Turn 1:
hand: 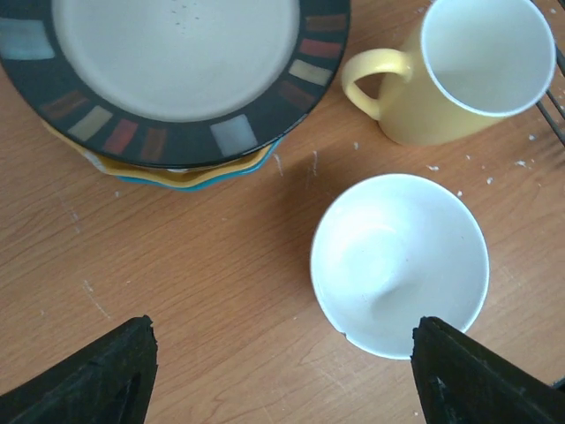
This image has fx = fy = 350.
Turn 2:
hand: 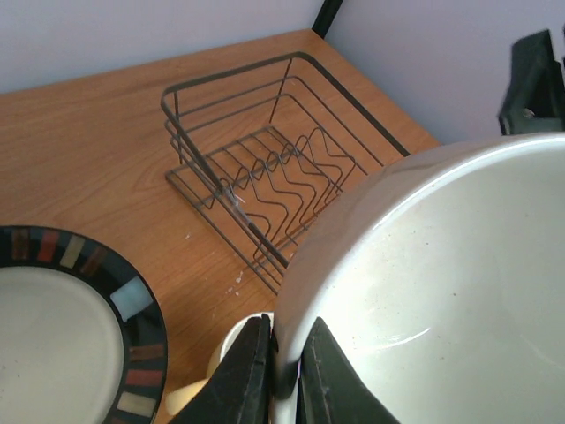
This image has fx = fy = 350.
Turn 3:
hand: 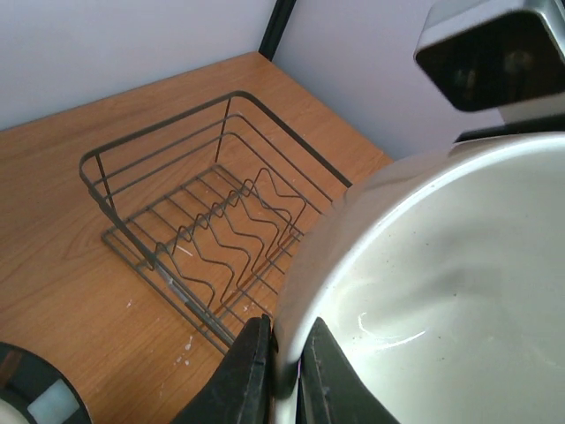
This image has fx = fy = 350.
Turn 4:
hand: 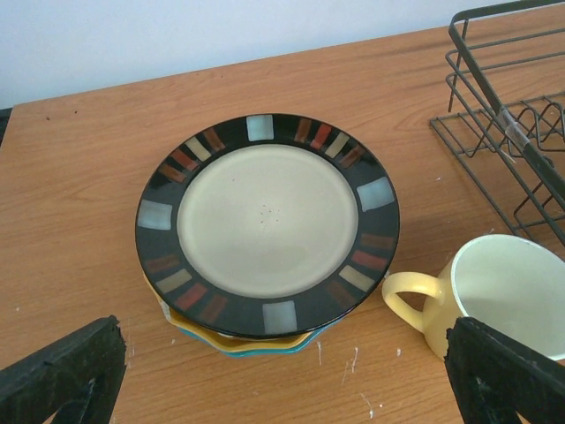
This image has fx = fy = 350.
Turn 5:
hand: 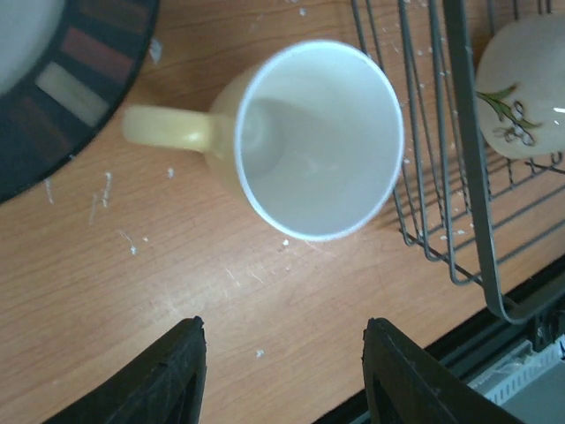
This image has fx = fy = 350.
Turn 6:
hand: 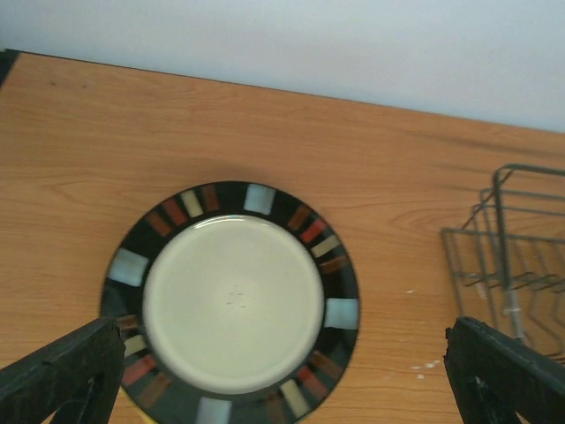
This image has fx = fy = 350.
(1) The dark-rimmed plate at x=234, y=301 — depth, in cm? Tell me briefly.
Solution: Looks like 31.4 cm.
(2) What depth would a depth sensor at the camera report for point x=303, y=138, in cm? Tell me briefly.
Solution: Close to 47.7 cm.
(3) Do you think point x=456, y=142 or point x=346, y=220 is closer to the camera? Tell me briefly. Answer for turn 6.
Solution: That's point x=346, y=220.
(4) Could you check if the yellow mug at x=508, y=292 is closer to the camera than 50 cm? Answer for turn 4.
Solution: Yes
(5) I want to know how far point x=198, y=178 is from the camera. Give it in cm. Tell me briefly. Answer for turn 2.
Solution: The camera is 46.4 cm from point x=198, y=178.
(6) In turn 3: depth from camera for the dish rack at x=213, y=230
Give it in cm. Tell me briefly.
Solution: Looks like 47.1 cm.
